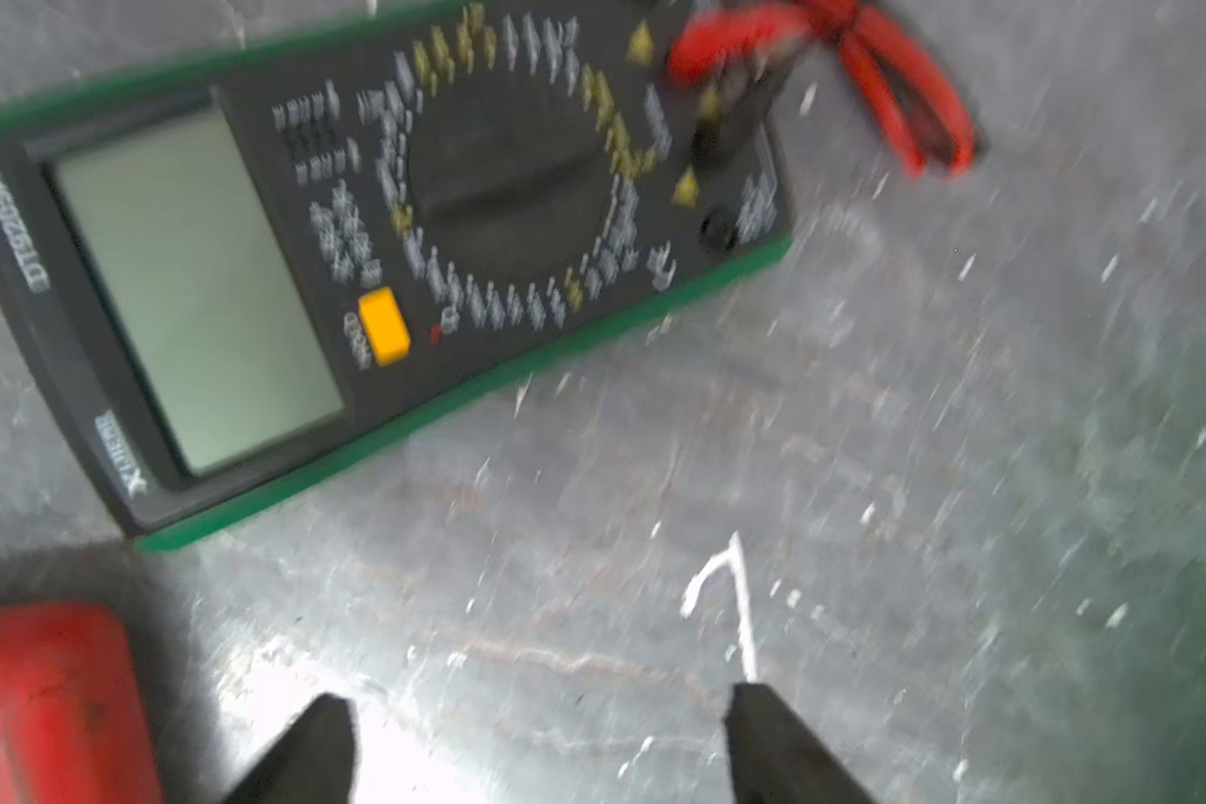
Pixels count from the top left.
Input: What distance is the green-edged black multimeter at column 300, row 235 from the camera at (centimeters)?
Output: 12.1 cm
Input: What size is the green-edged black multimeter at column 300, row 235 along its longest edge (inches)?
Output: 5.8 in
